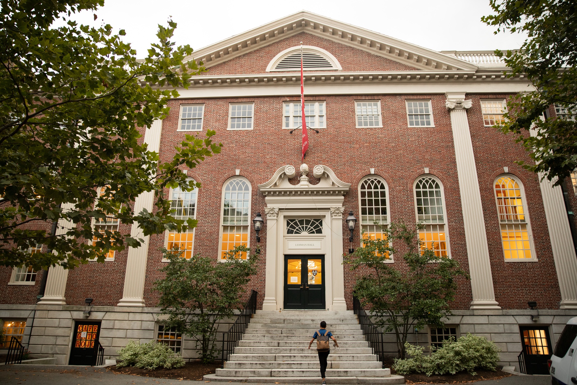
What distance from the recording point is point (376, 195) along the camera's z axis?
1602cm

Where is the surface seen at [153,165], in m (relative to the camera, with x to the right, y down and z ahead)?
(-3.23, -0.64, 8.86)

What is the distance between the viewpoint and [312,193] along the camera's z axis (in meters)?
15.8

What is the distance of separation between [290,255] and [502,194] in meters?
9.48

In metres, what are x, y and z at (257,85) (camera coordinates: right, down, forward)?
(-1.48, -5.07, 17.48)

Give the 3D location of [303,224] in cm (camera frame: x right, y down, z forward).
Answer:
(66, 140, 1600)

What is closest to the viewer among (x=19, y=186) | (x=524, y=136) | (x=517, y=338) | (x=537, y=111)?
(x=19, y=186)

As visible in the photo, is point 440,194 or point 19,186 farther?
point 440,194

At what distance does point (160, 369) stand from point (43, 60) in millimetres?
9533

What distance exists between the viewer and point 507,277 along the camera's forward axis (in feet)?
48.2

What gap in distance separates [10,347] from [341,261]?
12.9 metres

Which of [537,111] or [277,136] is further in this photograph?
[277,136]

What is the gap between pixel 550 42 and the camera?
10.3 meters

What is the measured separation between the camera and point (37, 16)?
7.39m

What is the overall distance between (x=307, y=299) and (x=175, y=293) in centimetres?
532

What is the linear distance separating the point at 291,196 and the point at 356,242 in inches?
131

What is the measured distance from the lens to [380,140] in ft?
54.4

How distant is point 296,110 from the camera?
1734 centimetres

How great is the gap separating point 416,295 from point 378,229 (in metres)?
3.68

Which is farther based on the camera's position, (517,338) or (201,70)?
(517,338)

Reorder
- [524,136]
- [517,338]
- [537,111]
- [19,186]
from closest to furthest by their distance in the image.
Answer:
[19,186] → [537,111] → [517,338] → [524,136]

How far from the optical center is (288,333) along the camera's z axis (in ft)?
41.6

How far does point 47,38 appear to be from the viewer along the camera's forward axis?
738 centimetres
